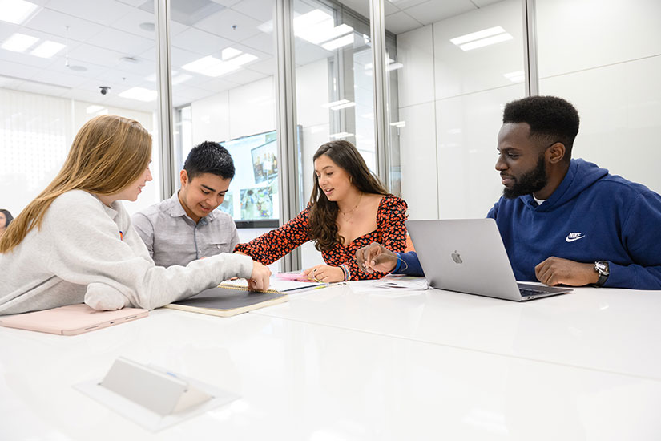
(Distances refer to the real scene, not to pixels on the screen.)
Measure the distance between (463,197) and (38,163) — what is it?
115 inches

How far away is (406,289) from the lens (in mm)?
1408

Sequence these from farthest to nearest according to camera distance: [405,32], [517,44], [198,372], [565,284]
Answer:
[405,32], [517,44], [565,284], [198,372]

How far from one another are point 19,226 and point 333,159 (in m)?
1.49

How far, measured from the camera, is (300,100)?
3604mm

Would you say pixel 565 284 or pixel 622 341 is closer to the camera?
pixel 622 341

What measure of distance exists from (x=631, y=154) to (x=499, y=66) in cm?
111

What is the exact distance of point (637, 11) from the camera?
274cm

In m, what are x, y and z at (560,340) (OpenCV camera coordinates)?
(0.41, 0.22, 0.77)

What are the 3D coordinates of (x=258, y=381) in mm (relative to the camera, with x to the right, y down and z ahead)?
(-101, 225, 596)

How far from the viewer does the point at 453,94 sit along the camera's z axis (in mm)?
3457

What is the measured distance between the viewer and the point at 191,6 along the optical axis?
10.0 feet

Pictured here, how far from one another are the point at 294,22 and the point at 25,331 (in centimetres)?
327

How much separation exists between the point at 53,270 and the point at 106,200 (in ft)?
0.83

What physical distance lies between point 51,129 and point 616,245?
2.98 meters

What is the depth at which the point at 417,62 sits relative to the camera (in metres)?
3.68

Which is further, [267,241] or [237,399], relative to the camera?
[267,241]

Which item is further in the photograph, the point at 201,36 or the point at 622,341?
the point at 201,36

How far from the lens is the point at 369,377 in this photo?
60cm

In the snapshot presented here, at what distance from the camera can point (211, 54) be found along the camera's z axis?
3297 millimetres

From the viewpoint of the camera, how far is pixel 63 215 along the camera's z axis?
1.03 m

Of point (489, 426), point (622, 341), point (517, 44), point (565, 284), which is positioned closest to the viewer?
point (489, 426)

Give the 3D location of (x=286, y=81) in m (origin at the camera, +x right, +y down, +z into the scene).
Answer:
(-0.36, -1.15, 3.51)
